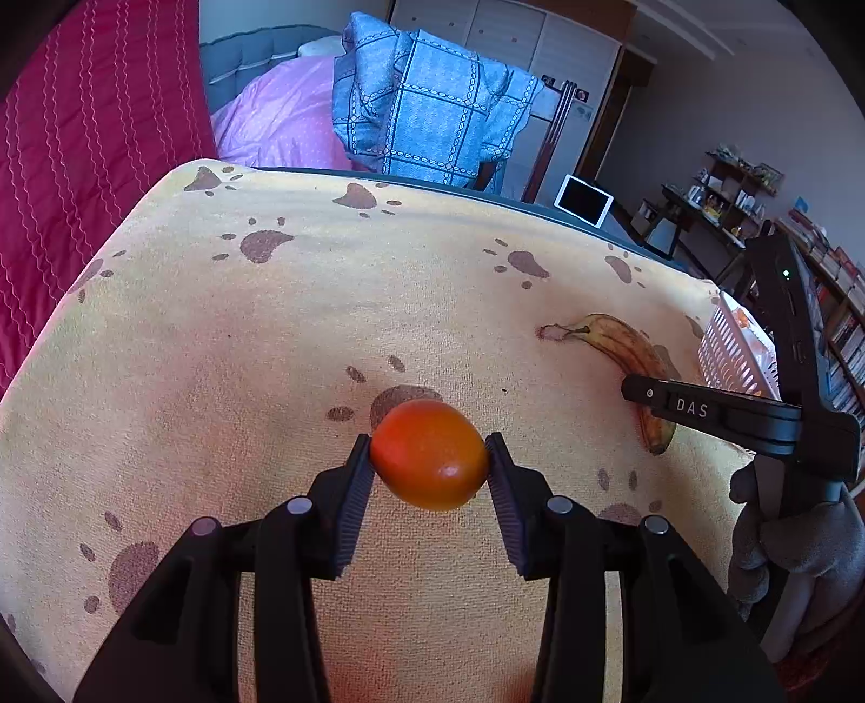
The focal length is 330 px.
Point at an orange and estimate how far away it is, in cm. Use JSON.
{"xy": [427, 452], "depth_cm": 9.8}
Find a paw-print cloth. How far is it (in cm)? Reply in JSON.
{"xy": [253, 318], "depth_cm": 17.9}
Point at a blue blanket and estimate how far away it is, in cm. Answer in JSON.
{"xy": [425, 108], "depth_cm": 44.5}
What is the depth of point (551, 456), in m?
0.171
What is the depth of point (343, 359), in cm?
18.1
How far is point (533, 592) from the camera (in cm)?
12.1
